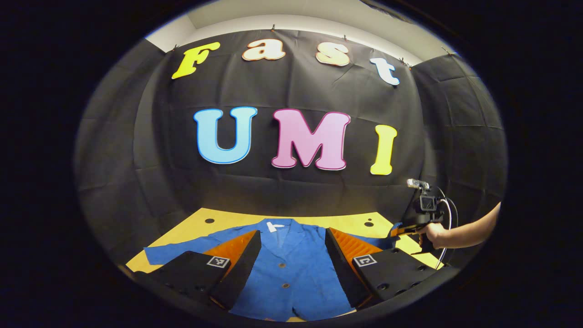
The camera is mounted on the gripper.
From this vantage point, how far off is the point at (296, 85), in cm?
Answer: 59.1 cm
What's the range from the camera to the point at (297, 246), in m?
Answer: 0.484 m
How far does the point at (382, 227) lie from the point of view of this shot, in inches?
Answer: 23.7 in
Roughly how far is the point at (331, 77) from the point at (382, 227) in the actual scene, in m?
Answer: 0.919 m
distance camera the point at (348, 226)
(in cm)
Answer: 64.5 cm
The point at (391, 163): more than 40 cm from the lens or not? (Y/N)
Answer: Y
